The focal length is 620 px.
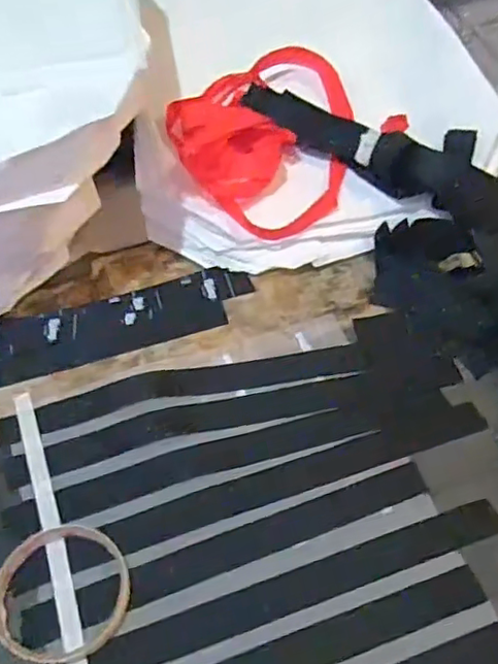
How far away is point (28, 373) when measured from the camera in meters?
0.499

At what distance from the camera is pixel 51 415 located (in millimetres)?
471

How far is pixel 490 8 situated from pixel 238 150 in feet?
3.779

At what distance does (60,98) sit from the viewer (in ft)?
1.396

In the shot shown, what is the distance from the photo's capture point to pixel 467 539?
409 mm

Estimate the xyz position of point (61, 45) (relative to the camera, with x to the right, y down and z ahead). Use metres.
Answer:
(-0.131, -0.200, 0.448)

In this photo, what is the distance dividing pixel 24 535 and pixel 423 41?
0.583 m

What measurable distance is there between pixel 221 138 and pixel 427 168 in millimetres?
186

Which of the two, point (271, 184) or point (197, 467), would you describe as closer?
point (197, 467)

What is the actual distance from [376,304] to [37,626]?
346 mm

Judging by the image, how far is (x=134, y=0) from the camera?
47.5 centimetres

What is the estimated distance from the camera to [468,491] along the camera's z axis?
424mm

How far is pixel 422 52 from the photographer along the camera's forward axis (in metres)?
0.630

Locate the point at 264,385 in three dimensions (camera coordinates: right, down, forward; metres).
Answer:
(0.012, 0.041, 0.482)

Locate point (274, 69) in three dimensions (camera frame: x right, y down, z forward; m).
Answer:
(0.026, -0.263, 0.636)

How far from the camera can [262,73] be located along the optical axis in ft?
2.087

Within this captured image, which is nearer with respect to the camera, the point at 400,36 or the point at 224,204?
the point at 224,204

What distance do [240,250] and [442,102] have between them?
241 mm

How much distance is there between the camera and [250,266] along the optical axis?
546 millimetres

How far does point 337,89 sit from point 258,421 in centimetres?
35.4

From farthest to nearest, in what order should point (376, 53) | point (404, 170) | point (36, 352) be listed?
point (376, 53), point (404, 170), point (36, 352)

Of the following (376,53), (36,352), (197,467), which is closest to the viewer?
(197,467)
